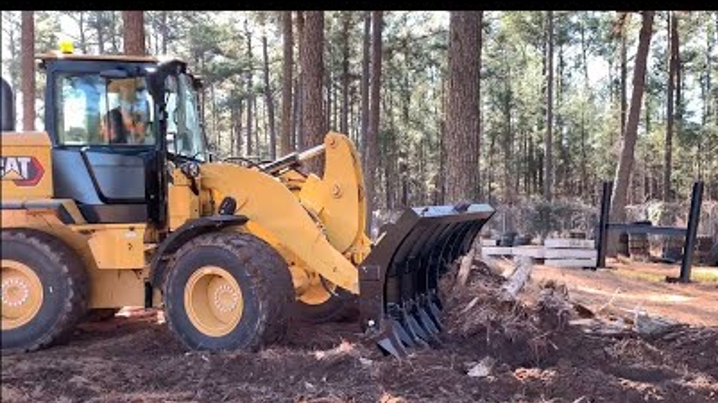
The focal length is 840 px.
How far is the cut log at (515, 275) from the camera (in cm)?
582.8
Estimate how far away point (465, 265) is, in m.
6.508
